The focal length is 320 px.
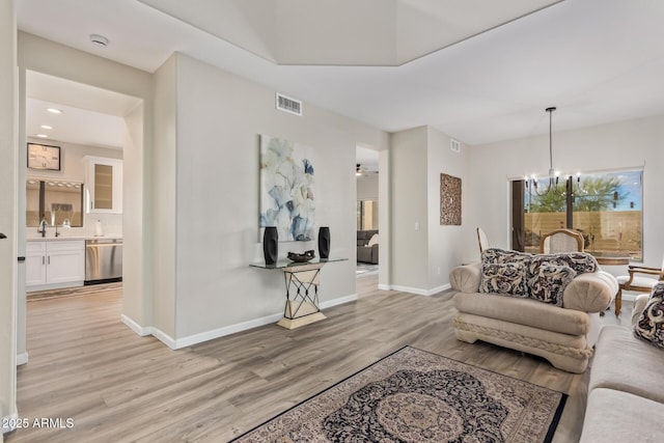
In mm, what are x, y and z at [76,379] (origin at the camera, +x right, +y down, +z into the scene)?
(-1898, 1170, 2395)

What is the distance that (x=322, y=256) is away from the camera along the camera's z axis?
162 inches

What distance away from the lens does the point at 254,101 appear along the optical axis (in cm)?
358

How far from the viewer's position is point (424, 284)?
16.9 feet

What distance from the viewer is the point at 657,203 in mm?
4641

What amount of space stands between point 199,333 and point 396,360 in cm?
186

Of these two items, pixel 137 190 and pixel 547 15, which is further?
pixel 137 190

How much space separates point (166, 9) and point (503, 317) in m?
3.72

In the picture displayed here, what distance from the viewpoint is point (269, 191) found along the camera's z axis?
3.65m

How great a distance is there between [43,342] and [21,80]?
236cm

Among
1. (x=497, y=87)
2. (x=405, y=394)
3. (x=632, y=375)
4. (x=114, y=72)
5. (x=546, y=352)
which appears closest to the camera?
(x=632, y=375)

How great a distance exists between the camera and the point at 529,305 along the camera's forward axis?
8.95 ft

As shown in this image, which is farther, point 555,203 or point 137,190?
point 555,203

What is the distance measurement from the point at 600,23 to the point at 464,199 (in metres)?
4.04

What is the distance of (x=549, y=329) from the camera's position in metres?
2.62

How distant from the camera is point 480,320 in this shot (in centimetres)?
301

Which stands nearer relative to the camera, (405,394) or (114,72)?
(405,394)

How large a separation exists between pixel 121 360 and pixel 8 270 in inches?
54.4

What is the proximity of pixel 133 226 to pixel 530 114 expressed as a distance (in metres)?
5.35

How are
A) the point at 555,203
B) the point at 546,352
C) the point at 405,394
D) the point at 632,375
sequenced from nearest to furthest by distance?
1. the point at 632,375
2. the point at 405,394
3. the point at 546,352
4. the point at 555,203

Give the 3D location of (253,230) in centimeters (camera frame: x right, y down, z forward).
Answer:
(-86, 10, 356)

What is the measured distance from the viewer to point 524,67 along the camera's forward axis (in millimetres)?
3217

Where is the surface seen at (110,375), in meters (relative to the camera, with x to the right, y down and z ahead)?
(-1.68, 1.17, 2.45)
